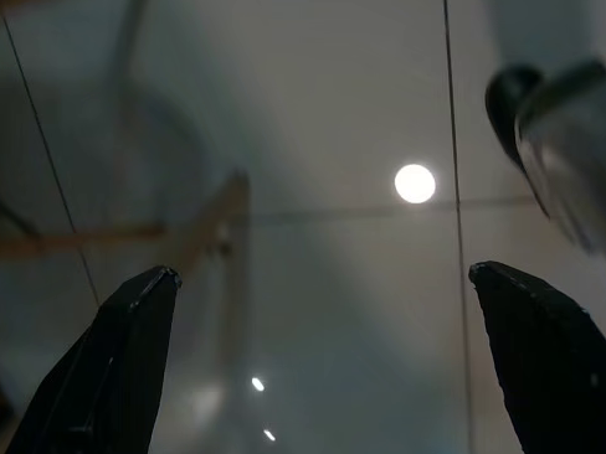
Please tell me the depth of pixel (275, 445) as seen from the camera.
about 87.3 centimeters
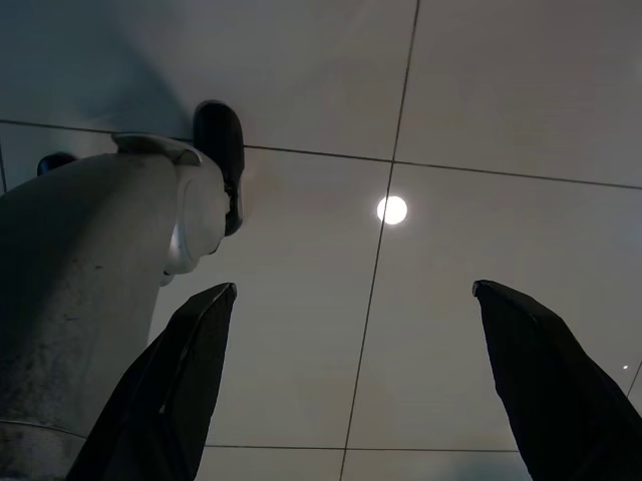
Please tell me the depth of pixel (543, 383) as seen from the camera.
about 7.9 centimeters
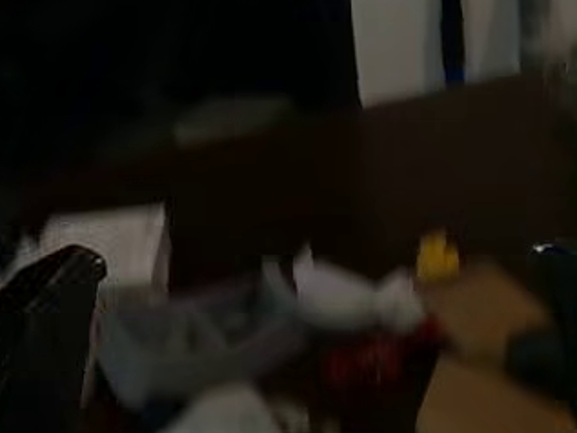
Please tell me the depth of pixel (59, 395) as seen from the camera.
about 8.9 centimeters
